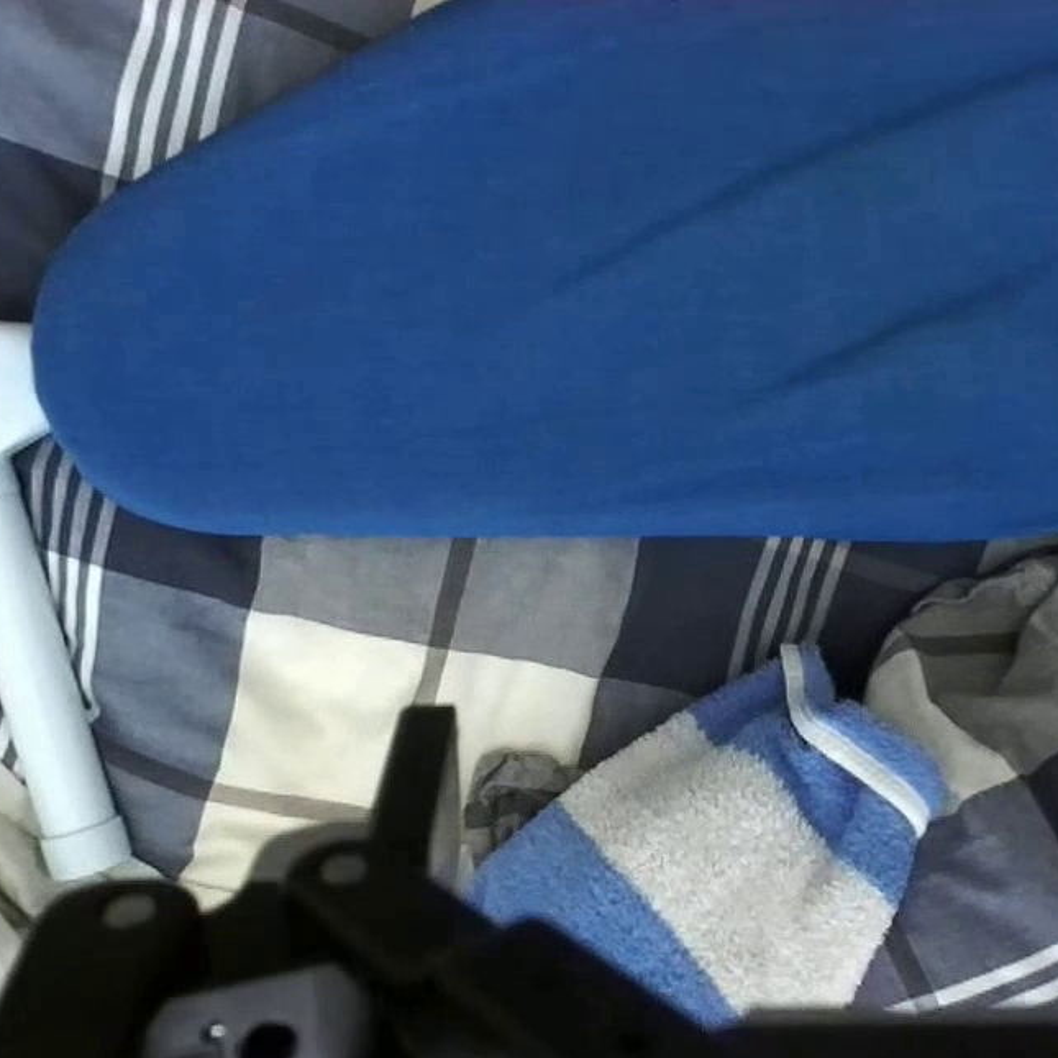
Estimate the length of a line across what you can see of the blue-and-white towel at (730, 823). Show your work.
Physical size ~ 12.3 cm
Opposite edges: (606, 761), (896, 907)
Size in pixels = sqrt((896 - 606)**2 + (907 - 761)**2) = 325 px
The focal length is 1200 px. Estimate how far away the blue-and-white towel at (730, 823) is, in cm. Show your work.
Distance from the camera = focal length * physical size / size in pixels = 1200 * 12.3 / 325 = 45.4 cm
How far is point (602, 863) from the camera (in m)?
0.461
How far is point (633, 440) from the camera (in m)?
0.453
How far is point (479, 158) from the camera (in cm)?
44.3
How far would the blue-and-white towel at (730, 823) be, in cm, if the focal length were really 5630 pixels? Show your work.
Distance from the camera = focal length * physical size / size in pixels = 5630 * 12.3 / 325 = 213.1 cm
